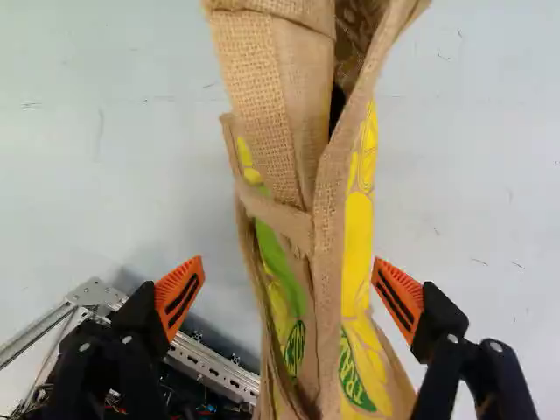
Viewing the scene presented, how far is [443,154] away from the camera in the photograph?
1.155 ft

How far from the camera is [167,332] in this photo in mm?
124

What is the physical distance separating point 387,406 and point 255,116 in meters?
0.29

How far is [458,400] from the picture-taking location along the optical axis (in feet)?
1.79

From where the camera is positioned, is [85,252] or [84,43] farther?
[85,252]

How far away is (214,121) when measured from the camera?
33.9cm

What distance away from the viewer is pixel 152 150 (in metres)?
0.35

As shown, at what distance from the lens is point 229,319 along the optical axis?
18.30 inches

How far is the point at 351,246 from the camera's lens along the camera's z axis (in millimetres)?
269

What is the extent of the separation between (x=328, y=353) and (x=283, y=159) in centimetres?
10.7

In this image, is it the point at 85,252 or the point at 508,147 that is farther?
the point at 85,252

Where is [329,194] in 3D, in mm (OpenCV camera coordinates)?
(18, -10, 93)

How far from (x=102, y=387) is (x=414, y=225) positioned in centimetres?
44.5

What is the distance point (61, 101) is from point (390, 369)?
638 mm

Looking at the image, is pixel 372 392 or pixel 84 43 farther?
pixel 84 43

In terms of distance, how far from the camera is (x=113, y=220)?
395mm

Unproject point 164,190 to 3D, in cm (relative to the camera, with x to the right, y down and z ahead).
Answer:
(-22.1, -5.0, 37.5)
